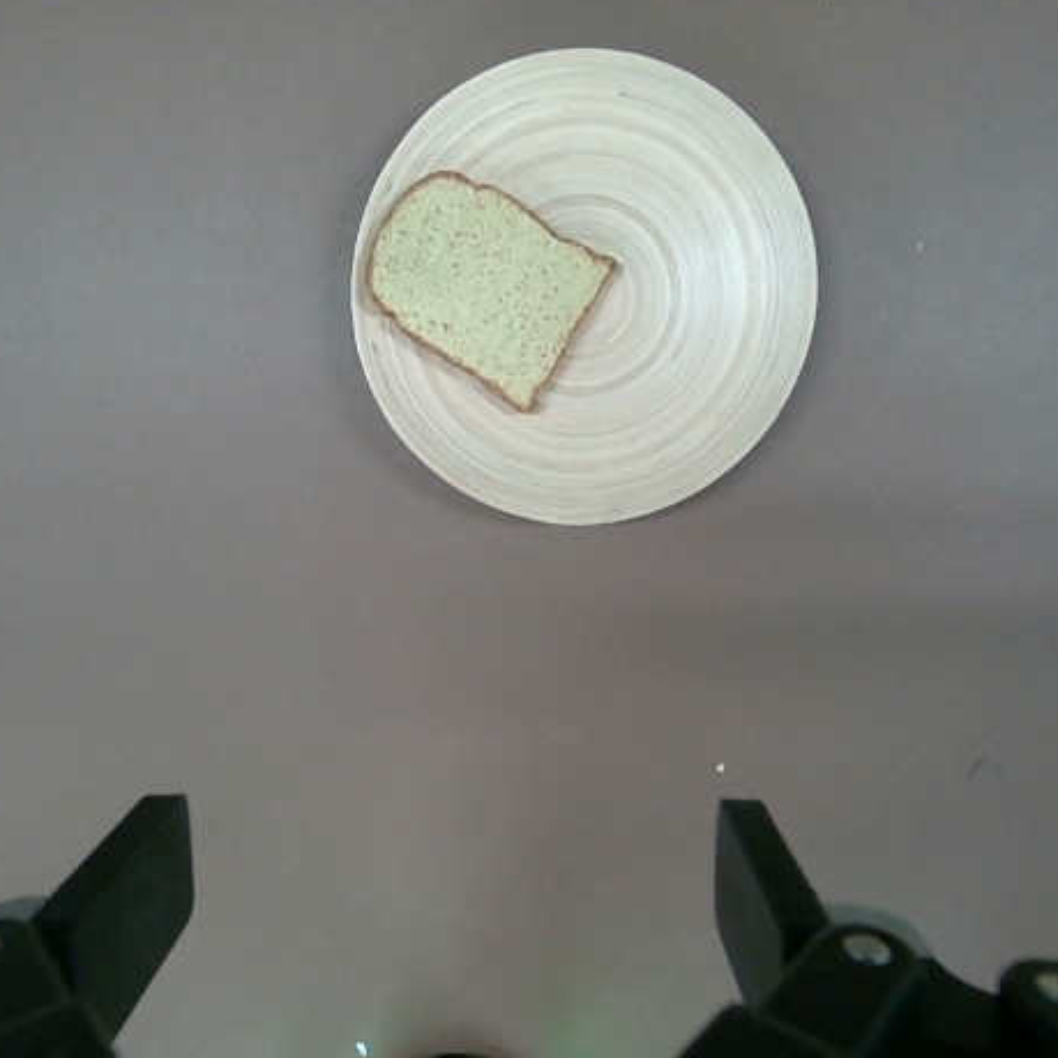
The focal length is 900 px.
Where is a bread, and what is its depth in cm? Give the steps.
Pixel: (469, 273)
Edge pixels: (382, 221), (570, 338)
Size in pixels = √((570 - 382)² + (338 - 221)²) = 221 px
Real size ≈ 14.2 cm
Distance = focal length · real size / size in pixels = 900 · 14.2 / 221 = 57.8 cm
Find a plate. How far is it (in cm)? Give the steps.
Pixel: (618, 146)
Edge pixels: (477, 499), (689, 75)
Size in pixels = √((689 - 477)² + (499 - 75)²) = 474 px
Real size ≈ 30.9 cm
Distance = focal length · real size / size in pixels = 900 · 30.9 / 474 = 58.7 cm
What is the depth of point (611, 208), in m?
0.599
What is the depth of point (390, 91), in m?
0.607
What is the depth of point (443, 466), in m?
0.616
